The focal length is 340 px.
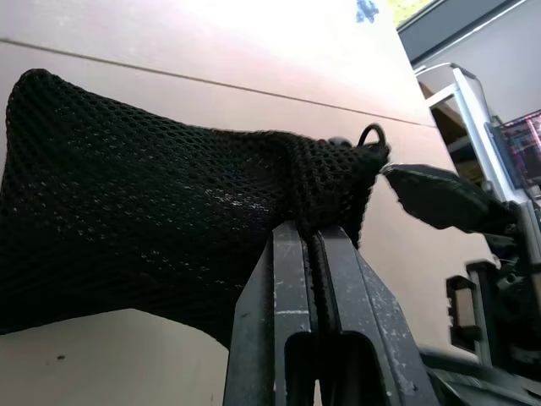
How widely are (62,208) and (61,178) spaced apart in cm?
1.0

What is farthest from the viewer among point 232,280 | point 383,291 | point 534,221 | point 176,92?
point 176,92

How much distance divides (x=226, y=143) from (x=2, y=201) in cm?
7.5

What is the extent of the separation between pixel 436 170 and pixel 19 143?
0.169 meters

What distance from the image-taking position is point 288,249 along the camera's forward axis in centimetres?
7.7

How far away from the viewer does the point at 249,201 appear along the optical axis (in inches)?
4.27

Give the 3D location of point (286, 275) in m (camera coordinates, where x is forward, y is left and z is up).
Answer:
(0.068, -0.003, -0.015)

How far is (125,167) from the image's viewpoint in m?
0.111

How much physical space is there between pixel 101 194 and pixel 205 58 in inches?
6.94

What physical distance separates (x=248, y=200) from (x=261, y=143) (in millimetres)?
26

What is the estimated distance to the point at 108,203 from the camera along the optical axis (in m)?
0.104

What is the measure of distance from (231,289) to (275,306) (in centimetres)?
4.1

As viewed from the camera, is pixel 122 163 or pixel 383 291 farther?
pixel 122 163

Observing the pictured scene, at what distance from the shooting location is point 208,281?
0.101m

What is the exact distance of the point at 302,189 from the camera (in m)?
0.099

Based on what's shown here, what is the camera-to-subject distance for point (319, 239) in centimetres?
8.4

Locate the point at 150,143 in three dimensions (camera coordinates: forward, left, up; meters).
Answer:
(0.117, 0.042, 0.022)

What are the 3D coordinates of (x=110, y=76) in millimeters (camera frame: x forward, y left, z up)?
(190, 92, 74)

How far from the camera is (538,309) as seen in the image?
0.148 meters

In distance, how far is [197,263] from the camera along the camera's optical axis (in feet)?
0.333

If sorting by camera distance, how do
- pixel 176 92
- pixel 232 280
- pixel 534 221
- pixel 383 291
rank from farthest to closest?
pixel 176 92
pixel 534 221
pixel 232 280
pixel 383 291

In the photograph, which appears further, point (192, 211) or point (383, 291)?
point (192, 211)

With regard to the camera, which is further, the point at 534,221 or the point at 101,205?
the point at 534,221
